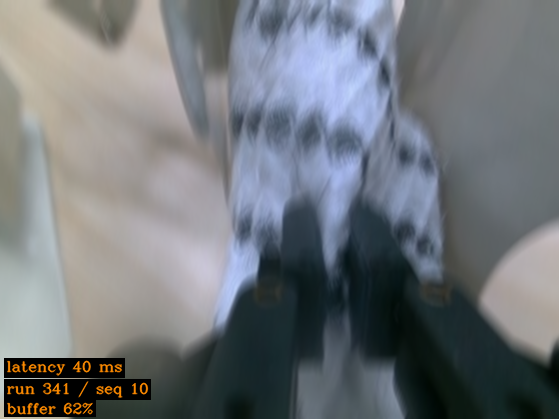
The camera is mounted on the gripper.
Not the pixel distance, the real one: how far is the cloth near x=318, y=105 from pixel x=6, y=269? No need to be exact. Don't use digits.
fifteen centimetres

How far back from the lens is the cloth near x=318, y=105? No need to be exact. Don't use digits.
eleven centimetres

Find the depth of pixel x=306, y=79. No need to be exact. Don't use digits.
eleven centimetres

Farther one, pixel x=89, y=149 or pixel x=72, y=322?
pixel x=89, y=149

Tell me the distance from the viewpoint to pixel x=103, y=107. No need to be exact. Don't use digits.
twenty-one centimetres

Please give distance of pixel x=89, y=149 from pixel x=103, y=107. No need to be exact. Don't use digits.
three centimetres

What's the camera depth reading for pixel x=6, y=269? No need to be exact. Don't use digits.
seventeen centimetres

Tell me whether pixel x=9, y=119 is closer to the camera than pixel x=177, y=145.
yes

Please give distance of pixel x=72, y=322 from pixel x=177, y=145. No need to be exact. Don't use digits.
ten centimetres

